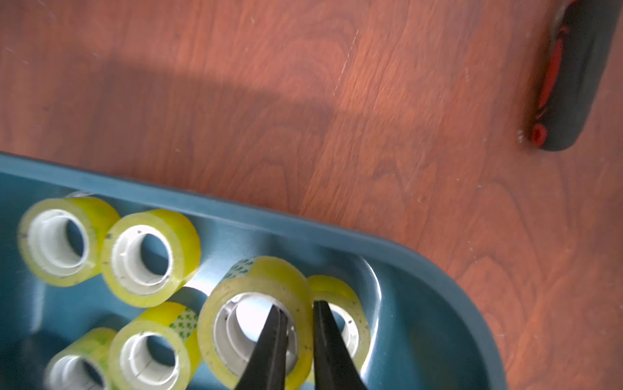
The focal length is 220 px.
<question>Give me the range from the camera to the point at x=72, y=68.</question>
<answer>13.2 cm.</answer>
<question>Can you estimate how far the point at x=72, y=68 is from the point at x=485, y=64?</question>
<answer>24.1 cm.</answer>
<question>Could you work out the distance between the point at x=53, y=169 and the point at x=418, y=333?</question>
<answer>15.4 cm.</answer>
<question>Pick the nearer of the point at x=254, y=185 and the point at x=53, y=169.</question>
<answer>The point at x=53, y=169.</answer>
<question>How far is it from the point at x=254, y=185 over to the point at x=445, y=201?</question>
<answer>11.1 cm.</answer>
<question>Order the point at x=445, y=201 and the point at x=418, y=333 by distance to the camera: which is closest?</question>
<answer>The point at x=418, y=333.</answer>
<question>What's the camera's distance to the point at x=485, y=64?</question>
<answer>11.9 cm.</answer>
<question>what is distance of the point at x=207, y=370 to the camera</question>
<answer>13.9 cm.</answer>
